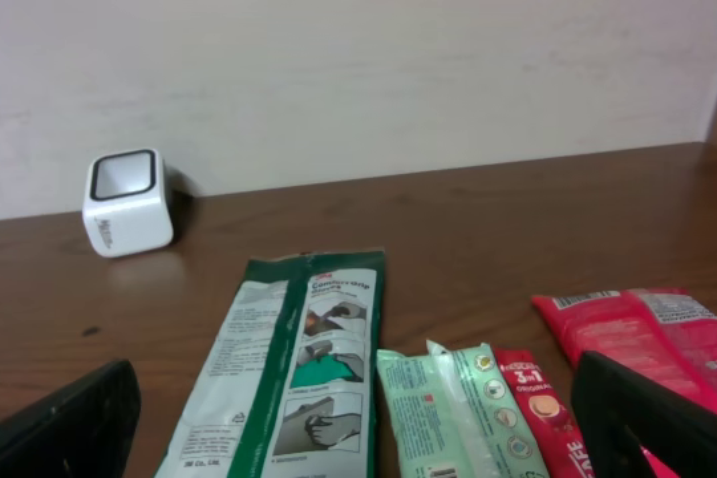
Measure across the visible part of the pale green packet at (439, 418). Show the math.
True size ~ 7.4 cm
Opposite edges: (394, 429), (514, 402)
Apparent size = sqrt((514 - 394)**2 + (429 - 402)**2) = 123 px
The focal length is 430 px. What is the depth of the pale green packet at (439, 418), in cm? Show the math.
Depth = focal length * true size / apparent size = 430 * 7.4 / 123 = 25.9 cm
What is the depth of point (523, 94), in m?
0.58
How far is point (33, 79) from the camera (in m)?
0.53
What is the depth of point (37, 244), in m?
0.54
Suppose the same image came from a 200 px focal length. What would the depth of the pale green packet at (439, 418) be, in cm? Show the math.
Depth = focal length * true size / apparent size = 200 * 7.4 / 123 = 12.0 cm
